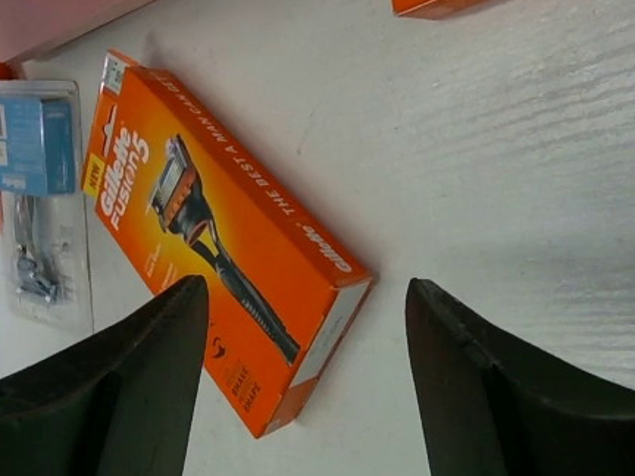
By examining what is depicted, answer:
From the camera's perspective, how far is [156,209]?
30.1cm

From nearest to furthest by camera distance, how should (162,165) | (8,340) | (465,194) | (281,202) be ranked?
(465,194) → (281,202) → (162,165) → (8,340)

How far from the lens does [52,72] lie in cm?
42.5

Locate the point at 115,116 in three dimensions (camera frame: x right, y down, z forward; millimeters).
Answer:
(-114, -68, 319)

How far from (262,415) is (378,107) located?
0.144m

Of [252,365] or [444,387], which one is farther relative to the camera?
[252,365]

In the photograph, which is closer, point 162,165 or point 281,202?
point 281,202

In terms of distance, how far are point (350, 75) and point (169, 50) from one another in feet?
0.434

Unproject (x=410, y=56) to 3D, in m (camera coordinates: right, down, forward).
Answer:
(0.033, -0.065, 0.204)

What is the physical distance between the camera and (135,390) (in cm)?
9.0

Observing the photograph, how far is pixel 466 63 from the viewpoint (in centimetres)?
19.0

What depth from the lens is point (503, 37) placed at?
17.9 cm

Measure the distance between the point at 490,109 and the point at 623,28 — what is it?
45 millimetres

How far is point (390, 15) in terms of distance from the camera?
207 mm

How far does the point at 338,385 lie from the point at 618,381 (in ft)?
0.391

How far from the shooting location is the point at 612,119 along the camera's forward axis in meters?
0.162

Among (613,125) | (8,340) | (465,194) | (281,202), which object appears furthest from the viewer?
(8,340)

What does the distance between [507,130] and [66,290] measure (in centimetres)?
39.5

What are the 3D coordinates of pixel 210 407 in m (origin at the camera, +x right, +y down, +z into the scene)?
(-0.062, 0.098, 0.340)

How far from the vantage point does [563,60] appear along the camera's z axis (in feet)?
0.550

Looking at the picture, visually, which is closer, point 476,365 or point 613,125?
point 476,365

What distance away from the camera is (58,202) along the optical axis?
0.442m

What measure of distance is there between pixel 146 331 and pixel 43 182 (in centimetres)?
35.2
